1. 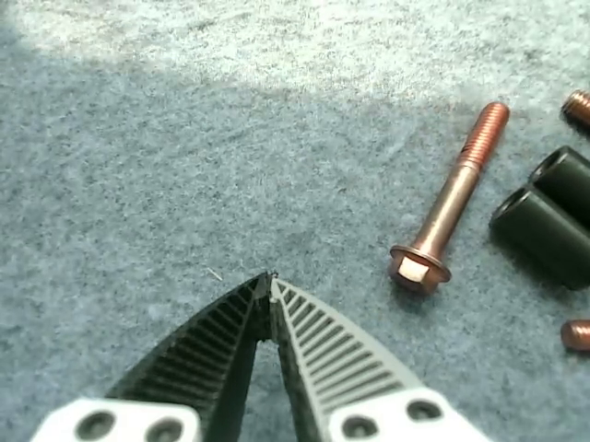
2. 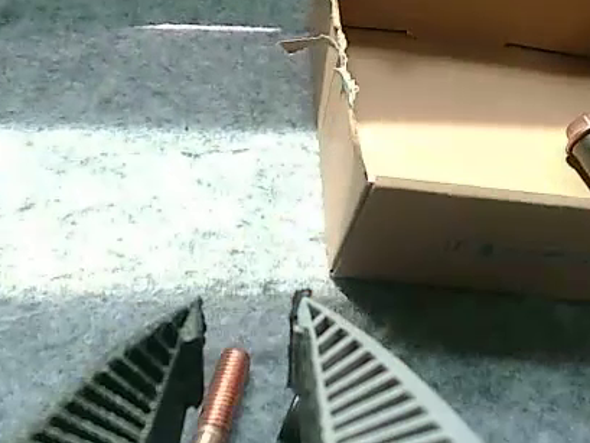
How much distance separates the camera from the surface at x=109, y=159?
about 9.8 inches
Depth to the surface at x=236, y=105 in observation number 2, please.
about 11.1 inches
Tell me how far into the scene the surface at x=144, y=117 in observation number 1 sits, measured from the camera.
about 6.3 inches
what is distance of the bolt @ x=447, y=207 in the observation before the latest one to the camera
about 5.5 inches
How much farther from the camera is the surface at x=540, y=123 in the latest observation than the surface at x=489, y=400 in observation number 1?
6.7 inches
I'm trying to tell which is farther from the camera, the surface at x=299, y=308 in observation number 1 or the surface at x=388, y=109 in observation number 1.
the surface at x=388, y=109 in observation number 1
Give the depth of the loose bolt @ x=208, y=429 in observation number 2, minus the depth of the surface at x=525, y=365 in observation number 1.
1.8 inches
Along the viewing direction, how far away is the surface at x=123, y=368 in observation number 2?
about 4.3 inches
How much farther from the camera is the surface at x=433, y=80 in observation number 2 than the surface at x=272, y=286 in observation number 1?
7.4 inches
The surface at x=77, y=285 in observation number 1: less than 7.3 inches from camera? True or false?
true
